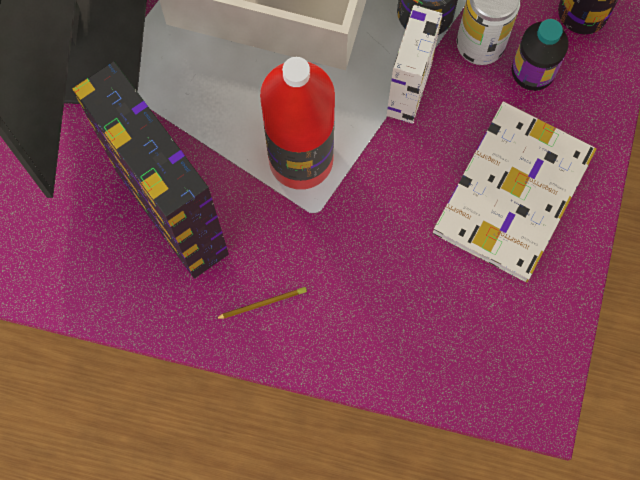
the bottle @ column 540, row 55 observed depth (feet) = 5.2
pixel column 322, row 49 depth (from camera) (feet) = 5.4
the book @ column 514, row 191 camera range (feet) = 5.4
